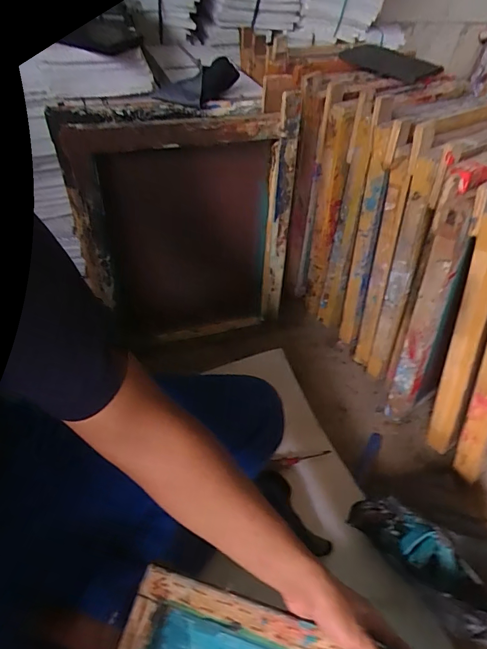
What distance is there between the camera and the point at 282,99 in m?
0.616

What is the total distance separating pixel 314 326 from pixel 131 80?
2.002ft

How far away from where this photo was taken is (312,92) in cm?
70.7

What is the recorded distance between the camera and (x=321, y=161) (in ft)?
2.474

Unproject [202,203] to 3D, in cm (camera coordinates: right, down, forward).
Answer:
(-7.2, -21.1, 70.8)

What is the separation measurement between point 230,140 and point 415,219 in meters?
0.316

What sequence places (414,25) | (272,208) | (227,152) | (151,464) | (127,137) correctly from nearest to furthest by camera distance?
(151,464)
(127,137)
(227,152)
(272,208)
(414,25)

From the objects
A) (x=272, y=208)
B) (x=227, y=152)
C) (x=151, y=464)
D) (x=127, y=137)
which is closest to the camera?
(x=151, y=464)

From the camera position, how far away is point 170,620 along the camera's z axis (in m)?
0.469

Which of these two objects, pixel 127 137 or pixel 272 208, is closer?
pixel 127 137

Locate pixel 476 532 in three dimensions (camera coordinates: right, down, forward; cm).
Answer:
(32.9, 29.4, 57.2)

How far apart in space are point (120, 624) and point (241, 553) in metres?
0.202

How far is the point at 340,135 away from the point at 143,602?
2.470 feet

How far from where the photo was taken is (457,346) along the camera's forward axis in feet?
2.124

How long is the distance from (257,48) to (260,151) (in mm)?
312

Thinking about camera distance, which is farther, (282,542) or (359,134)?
(359,134)

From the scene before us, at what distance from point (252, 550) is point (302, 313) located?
61.1cm

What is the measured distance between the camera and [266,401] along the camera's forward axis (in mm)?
680

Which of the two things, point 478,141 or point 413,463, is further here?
point 413,463

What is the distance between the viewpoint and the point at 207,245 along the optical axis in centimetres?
78.0

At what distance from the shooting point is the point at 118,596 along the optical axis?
1.725 ft

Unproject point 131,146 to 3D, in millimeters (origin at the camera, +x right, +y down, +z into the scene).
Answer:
(-164, -260, 591)

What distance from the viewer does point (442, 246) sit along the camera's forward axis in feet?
1.926
